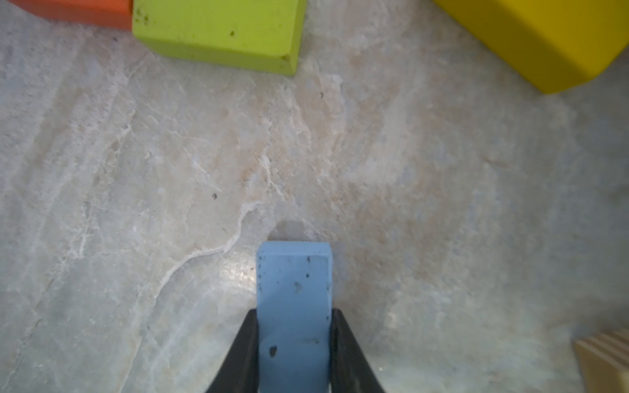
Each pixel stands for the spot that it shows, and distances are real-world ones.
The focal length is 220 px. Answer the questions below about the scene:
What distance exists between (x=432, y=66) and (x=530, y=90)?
3.6 cm

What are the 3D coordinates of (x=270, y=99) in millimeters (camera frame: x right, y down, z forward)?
(-13, -38, 94)

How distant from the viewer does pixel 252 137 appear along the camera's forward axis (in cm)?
9.6

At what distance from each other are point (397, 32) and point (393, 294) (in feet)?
0.33

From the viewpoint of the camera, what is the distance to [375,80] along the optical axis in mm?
89

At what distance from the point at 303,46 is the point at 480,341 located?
138 mm

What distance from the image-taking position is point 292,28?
3.01 inches

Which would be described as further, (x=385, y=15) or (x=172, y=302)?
(x=172, y=302)

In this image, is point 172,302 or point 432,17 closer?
point 432,17

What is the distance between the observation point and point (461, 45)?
8.4cm

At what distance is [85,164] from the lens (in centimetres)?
10.7

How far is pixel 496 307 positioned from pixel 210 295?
12.5cm

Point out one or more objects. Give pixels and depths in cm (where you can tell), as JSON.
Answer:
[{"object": "plain wooden block", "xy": [601, 361]}, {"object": "light-blue block", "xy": [294, 282], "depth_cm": 8.1}, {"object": "yellow block", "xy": [531, 36], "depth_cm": 6.9}, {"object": "lime-green block", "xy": [218, 30], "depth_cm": 8.0}]

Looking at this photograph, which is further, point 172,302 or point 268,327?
point 172,302

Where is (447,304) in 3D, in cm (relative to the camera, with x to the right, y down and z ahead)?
(6.2, 4.3, 9.4)

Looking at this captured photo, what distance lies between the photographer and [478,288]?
0.09 metres

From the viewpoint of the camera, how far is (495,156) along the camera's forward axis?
86 millimetres

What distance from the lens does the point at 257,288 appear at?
8.3 cm
